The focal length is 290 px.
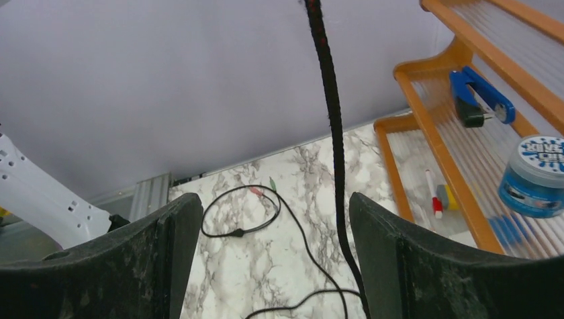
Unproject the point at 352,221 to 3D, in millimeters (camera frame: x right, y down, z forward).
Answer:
(34, 30, 140)

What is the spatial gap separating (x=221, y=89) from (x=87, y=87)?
273mm

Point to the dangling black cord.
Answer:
(337, 133)

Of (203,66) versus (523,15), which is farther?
(203,66)

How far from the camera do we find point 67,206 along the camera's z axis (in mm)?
424

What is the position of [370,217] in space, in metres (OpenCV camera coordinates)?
(0.034, 0.022, 0.111)

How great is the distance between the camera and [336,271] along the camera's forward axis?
0.48 m

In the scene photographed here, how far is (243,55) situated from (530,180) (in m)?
0.54

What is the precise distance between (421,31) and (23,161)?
0.81m

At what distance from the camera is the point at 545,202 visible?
0.992 ft

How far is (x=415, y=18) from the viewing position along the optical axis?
0.67 m

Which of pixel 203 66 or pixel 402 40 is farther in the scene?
pixel 402 40

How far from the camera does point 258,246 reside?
1.815ft

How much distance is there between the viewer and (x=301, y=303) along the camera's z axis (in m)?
0.46

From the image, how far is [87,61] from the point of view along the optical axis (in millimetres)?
570

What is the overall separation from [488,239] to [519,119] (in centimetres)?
22.1

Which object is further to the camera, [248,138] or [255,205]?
[248,138]

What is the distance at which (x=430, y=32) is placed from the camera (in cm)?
69.8
